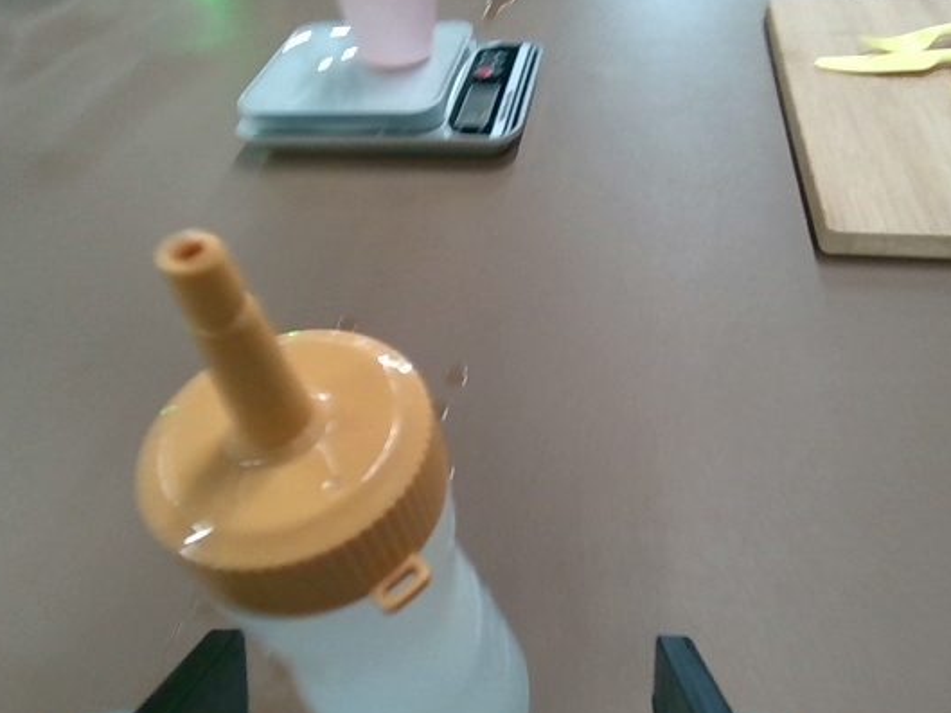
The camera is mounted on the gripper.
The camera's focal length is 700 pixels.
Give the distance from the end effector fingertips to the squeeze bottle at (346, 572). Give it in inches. 2.3 inches
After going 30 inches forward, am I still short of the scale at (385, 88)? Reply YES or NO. NO
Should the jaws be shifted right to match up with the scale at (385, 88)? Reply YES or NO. NO
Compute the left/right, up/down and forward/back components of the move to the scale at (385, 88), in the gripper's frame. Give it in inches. left 2.6 inches; up 9.2 inches; forward 13.7 inches
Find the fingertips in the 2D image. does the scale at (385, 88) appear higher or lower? higher
